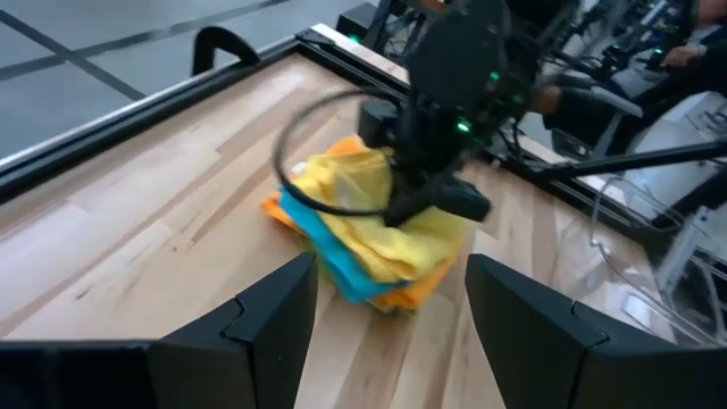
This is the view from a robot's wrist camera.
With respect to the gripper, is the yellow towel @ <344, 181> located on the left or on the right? left
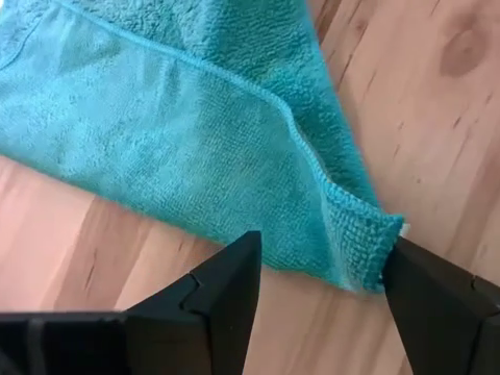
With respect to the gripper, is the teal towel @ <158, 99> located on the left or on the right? left
